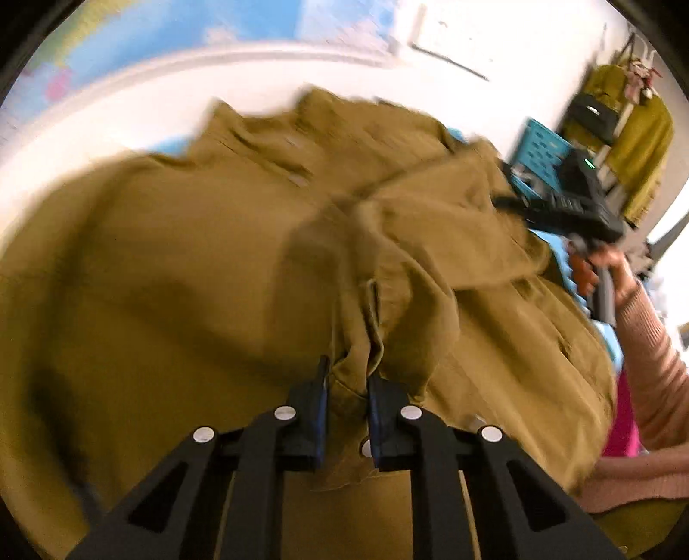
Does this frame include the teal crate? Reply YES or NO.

YES

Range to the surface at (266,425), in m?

0.066 m

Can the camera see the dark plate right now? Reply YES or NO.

NO

